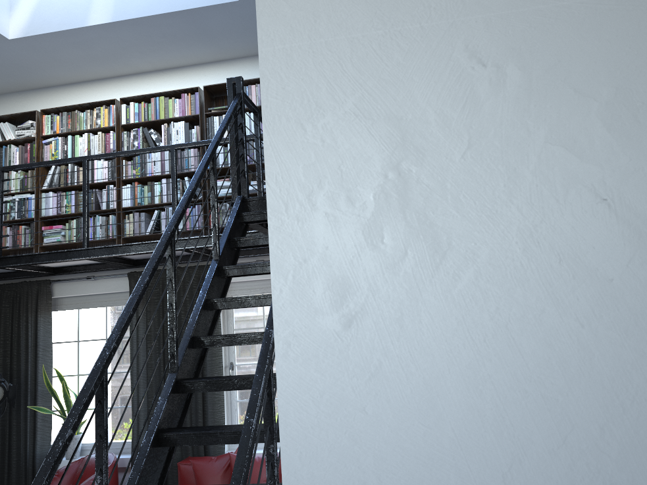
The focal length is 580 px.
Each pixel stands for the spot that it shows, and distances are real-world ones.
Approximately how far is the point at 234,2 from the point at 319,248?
15.3ft

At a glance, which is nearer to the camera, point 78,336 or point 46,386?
point 46,386

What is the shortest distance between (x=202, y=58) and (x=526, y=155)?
18.6 ft

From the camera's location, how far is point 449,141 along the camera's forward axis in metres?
0.89

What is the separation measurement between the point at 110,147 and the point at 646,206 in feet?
19.0

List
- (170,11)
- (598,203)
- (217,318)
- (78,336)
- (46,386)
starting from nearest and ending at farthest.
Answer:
(598,203) → (217,318) → (170,11) → (46,386) → (78,336)

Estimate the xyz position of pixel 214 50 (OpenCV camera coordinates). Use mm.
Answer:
(-1104, -1942, 5833)

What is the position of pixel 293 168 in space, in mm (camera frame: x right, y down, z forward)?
(-47, -119, 930)

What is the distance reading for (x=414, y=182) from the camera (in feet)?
2.93

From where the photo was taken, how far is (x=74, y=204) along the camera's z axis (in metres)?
5.90

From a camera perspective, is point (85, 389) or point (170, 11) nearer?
point (85, 389)

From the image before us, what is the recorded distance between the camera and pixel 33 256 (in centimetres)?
515

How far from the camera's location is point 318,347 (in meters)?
0.89

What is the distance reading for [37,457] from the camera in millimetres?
5754

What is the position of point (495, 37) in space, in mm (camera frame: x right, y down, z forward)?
(268, -320, 896)

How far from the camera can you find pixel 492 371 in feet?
2.75

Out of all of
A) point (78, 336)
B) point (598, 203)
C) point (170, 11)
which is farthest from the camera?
point (78, 336)

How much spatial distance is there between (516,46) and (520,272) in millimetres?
350

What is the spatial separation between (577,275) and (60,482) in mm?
1537

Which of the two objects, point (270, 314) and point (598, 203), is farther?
point (270, 314)

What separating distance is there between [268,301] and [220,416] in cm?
311

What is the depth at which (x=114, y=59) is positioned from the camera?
588cm

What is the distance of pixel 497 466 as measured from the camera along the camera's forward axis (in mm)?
822
